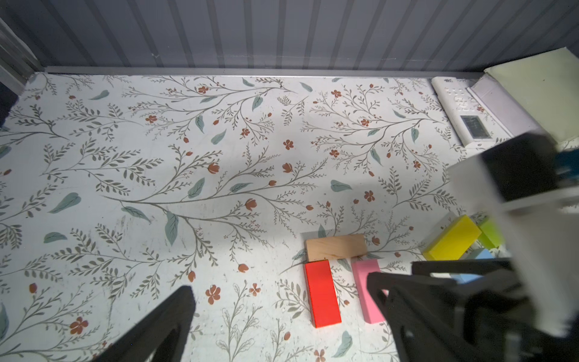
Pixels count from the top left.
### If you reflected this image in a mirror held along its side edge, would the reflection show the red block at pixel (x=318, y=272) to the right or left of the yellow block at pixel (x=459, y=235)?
Right.

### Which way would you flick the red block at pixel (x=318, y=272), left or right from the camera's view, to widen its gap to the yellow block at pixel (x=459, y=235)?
Left.

